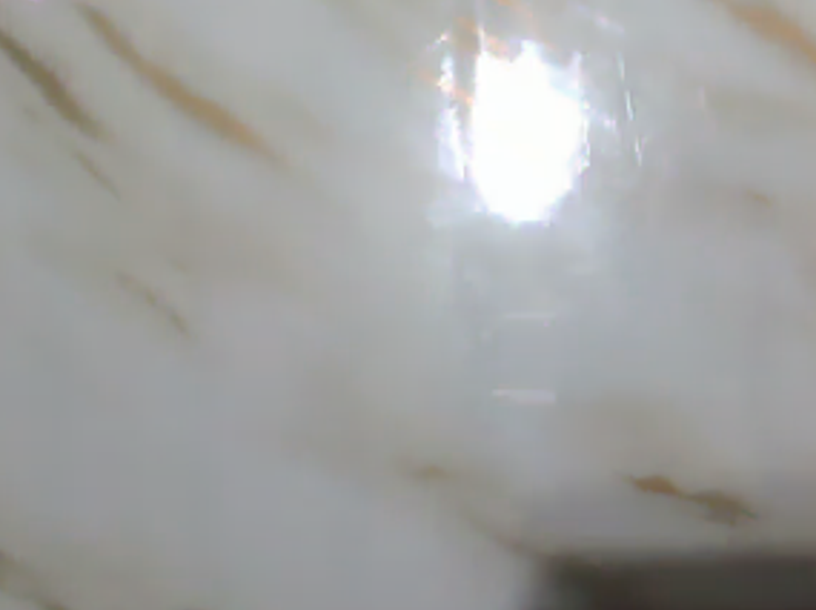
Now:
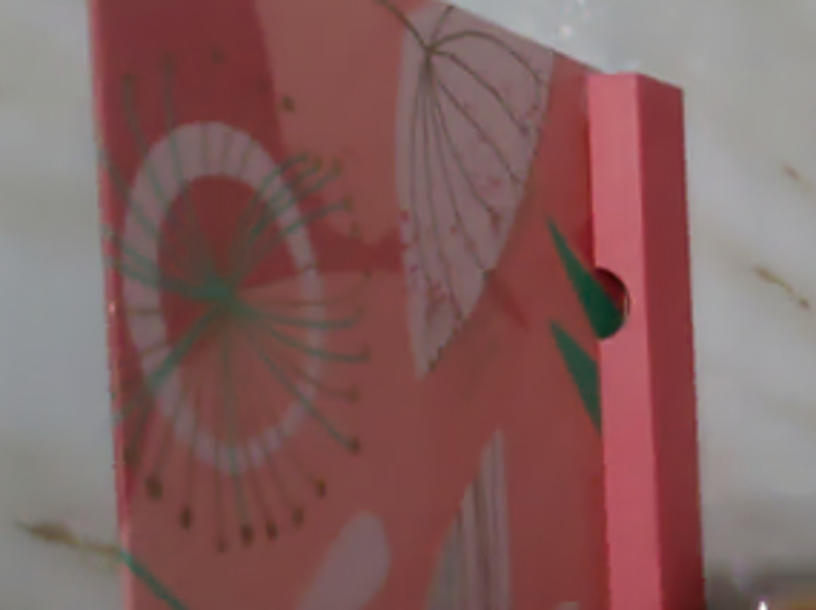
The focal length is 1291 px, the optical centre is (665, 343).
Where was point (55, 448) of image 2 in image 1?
[657, 407]
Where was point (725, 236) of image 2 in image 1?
out of view
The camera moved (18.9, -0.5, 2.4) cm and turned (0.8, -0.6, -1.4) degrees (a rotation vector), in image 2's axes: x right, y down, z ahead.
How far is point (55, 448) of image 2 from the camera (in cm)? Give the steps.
Match in image 1: (657, 407)
Lens distortion: small
Without the rotation = (657, 407) rotated by (-0.8, 0.6, 1.4) degrees = (669, 425)
Parallax in x = 669 − 55 = 614 px
Pixels from centre = 669 − 665 = 4 px
Depth = (focal length × move right − pixels from centre × move ahead) / parallax = (1291 × 18.9 − 4 × 2.4) / 614 = (24399.9 − 9.6) / 614 = 24390.3 / 614 = 39.7 cm
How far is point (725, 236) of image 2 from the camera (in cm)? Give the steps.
Match in image 1: out of view, so can't triangulate
Depth by eye ≈ 41.6 cm
